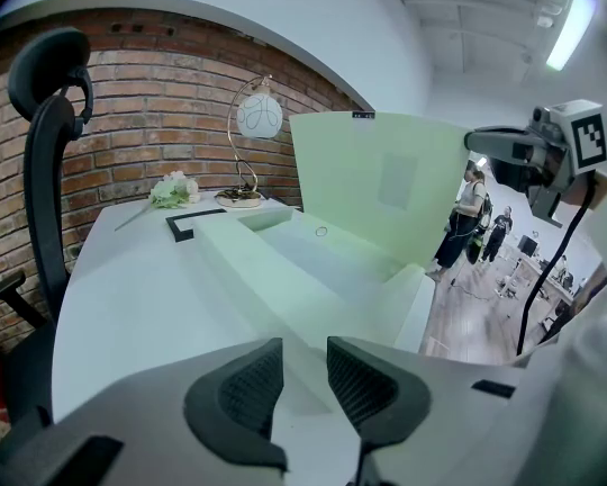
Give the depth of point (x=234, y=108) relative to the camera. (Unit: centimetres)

The depth is 59.3 cm.

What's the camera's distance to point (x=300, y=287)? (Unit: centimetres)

15.5 cm.

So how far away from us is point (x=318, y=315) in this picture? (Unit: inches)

Depth: 5.3 in.

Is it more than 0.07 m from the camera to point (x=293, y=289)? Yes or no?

Yes.

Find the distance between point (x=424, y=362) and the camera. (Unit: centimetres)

Somewhere near 5.9 cm.

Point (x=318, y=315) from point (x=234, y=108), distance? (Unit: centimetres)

They're about 83.7 cm apart.

